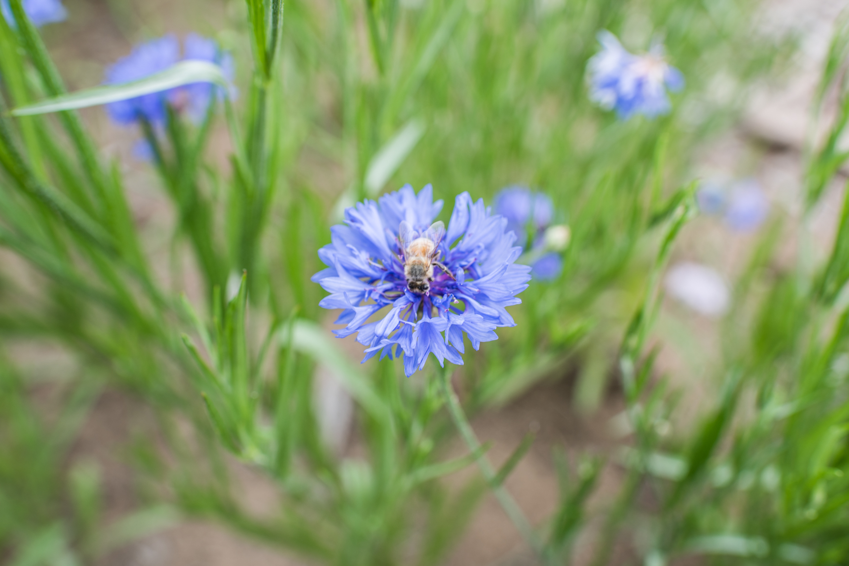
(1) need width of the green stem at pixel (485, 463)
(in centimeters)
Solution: About 0.3 cm.
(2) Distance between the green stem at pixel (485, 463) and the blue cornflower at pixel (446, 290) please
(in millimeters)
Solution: Roughly 57 mm in a straight line.
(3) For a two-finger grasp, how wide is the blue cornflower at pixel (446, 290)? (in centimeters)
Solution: Around 4.2 cm, I'd say.
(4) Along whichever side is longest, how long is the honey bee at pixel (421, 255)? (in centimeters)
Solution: close to 1.2 cm
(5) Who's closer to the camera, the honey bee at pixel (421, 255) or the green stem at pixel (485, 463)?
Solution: The honey bee is closest.
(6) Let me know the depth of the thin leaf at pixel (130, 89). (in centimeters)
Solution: About 16.1 cm from the camera.
